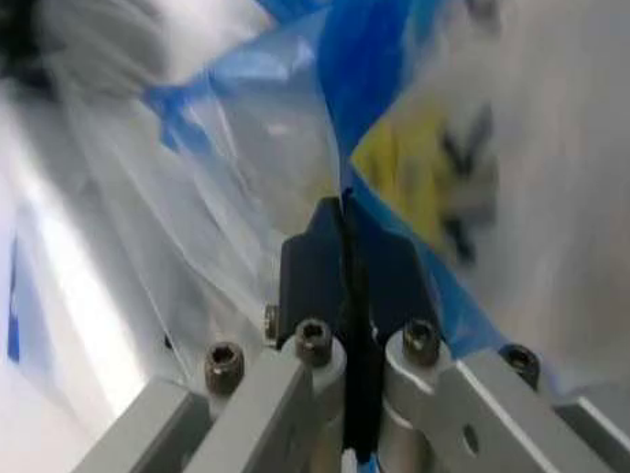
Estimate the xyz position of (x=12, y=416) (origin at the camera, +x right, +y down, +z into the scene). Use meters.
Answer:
(-0.165, 0.074, 0.237)

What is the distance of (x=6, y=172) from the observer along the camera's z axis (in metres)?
0.235

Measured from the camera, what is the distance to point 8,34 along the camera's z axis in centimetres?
21.5

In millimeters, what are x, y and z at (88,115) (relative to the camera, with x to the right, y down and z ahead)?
(-125, -50, 239)

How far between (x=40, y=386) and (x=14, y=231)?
0.218 ft

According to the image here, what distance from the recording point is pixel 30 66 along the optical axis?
226mm

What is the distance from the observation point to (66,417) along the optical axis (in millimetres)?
251

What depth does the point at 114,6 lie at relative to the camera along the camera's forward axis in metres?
0.225

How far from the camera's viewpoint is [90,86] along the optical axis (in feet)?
0.769

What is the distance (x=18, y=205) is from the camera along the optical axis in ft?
0.774

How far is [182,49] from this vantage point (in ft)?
0.793

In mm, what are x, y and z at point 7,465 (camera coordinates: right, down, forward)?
(-167, 93, 236)

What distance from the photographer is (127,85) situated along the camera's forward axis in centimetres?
23.7
